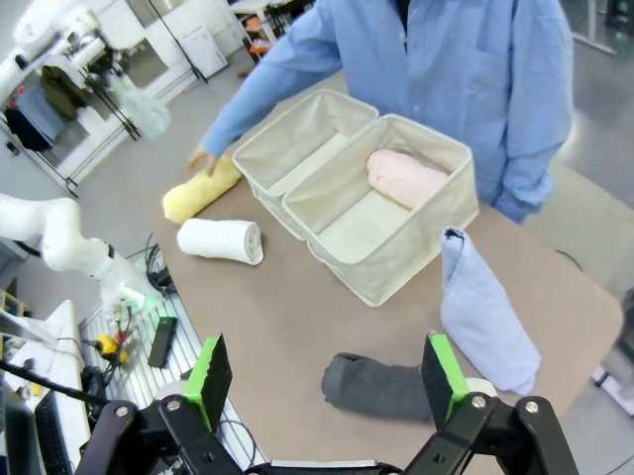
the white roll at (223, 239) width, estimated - 7.9 centimeters
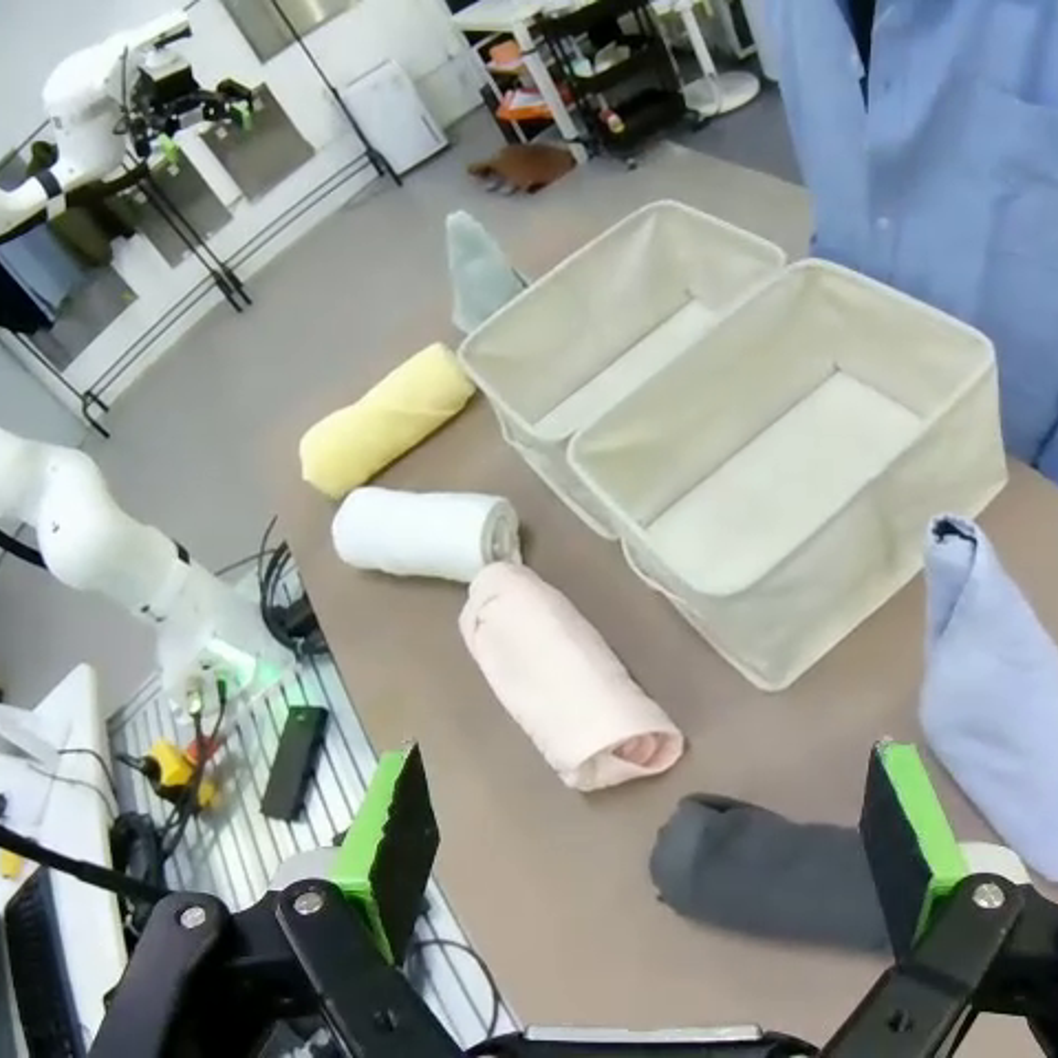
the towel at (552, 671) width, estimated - 9.1 centimeters
